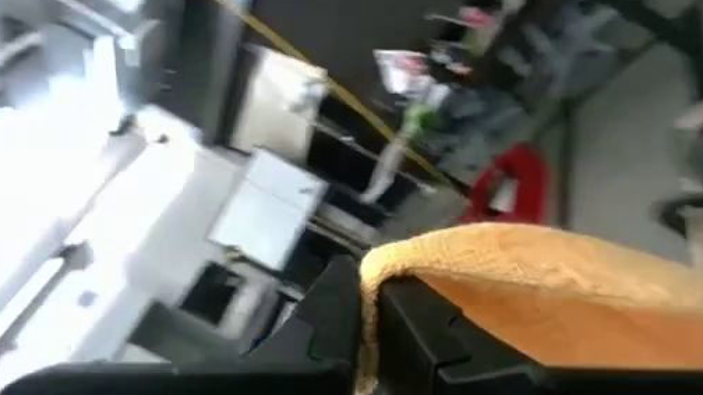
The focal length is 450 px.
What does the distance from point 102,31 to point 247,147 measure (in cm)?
204.3

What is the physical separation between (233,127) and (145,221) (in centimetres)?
127.5

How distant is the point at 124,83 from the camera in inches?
130.24

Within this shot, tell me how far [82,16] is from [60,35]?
185mm

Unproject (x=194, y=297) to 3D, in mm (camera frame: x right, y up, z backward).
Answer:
(-1096, -700, -3063)

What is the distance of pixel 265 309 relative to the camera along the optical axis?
3.35 meters

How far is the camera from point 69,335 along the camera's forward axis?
126.56 inches

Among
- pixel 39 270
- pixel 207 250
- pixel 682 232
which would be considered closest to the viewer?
pixel 682 232

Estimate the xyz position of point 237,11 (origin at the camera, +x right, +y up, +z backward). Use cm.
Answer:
(-87.9, 142.7, -342.8)

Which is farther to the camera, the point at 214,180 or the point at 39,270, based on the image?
the point at 214,180

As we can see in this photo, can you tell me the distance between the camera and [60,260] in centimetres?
320.8

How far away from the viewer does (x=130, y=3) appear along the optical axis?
270.6 centimetres

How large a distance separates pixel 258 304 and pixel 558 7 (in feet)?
8.90

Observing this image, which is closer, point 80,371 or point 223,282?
point 80,371

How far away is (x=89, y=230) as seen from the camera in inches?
138.35

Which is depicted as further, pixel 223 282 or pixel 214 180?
pixel 214 180

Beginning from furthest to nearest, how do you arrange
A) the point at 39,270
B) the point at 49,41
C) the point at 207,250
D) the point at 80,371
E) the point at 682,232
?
the point at 207,250 > the point at 39,270 > the point at 49,41 > the point at 682,232 > the point at 80,371

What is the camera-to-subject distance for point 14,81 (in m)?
2.33

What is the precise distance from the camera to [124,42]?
9.059 feet

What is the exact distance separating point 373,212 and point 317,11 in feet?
8.41

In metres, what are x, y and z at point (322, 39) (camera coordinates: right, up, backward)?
(-0.221, 1.179, -3.384)

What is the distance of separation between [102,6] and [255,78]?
150.1 cm

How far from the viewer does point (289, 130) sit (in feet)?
14.08
